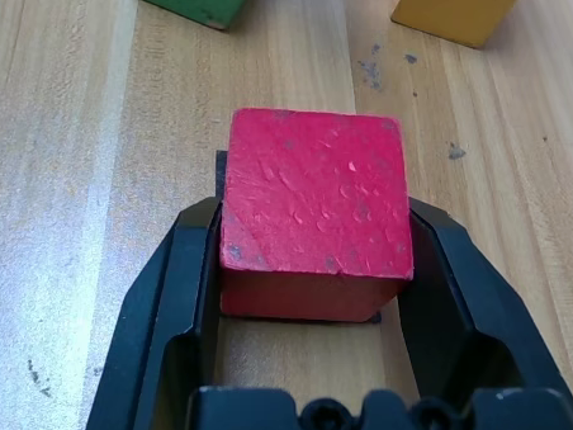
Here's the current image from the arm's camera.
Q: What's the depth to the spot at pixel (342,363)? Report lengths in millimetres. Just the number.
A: 137
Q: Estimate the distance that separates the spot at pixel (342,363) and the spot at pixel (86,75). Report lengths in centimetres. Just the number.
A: 11.9
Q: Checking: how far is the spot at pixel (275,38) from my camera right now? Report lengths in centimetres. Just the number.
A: 18.0
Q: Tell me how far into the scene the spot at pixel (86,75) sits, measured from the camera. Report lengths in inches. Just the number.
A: 6.2
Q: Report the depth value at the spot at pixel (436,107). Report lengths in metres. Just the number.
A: 0.181
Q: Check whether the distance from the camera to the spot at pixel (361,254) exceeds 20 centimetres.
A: No.
